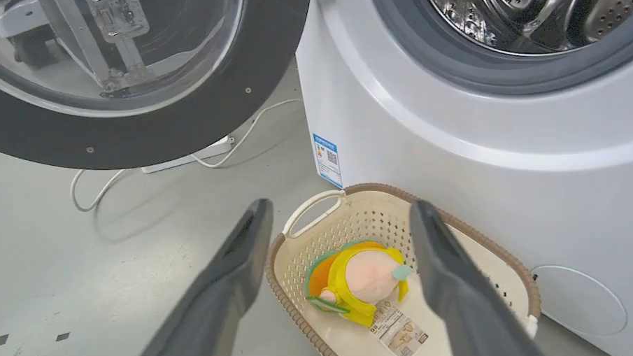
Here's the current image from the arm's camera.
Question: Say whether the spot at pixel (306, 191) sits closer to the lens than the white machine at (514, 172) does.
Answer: Nope.

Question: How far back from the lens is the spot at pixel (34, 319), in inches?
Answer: 24.3 inches.

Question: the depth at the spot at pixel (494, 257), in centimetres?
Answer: 40.9 centimetres.

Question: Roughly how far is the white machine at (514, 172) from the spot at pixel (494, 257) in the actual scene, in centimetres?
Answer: 10.9 centimetres.

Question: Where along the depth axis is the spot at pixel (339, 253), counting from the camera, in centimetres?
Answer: 52.7 centimetres.

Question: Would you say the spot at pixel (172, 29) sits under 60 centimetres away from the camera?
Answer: Yep.

